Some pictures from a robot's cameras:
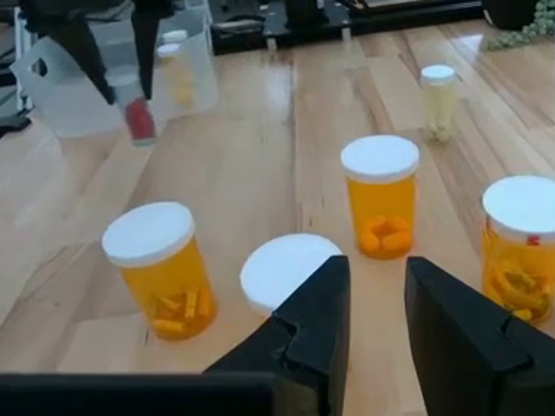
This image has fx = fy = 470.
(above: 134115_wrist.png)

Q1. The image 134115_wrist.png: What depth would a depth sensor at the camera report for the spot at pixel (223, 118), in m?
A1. 0.52 m.

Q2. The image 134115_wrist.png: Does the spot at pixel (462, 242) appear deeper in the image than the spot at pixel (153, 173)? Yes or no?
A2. No.

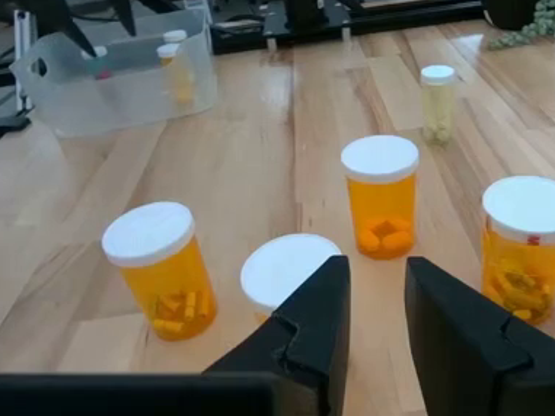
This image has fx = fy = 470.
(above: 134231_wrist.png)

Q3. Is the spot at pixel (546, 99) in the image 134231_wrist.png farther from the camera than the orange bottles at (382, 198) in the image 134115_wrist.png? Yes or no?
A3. Yes.

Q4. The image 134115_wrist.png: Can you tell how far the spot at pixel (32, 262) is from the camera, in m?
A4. 0.36 m.

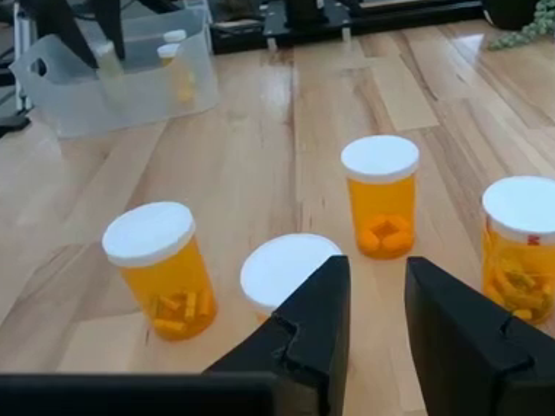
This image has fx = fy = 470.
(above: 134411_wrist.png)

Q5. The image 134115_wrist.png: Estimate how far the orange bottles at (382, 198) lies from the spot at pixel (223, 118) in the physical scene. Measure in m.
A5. 0.29 m.

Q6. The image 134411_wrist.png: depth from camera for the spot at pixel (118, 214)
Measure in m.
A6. 0.39 m.

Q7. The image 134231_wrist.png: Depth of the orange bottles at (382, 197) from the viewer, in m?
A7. 0.27 m.

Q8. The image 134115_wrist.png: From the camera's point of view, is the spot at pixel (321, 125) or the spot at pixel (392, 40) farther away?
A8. The spot at pixel (392, 40).

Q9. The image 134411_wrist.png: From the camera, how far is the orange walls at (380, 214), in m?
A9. 0.27 m.

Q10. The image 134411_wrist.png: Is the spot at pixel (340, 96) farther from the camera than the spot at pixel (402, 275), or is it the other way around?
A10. The spot at pixel (340, 96).

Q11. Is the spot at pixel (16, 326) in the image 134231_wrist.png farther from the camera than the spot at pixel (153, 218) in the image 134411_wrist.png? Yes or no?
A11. Yes.

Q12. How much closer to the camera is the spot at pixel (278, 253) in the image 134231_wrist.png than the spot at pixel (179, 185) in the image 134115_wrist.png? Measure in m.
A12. 0.21 m.

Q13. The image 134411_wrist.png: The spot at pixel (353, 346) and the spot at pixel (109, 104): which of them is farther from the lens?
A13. The spot at pixel (109, 104).

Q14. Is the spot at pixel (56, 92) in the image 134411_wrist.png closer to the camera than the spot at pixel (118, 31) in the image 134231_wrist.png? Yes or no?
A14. Yes.

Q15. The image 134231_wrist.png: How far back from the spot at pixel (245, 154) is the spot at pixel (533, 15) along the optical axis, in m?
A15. 0.13 m.

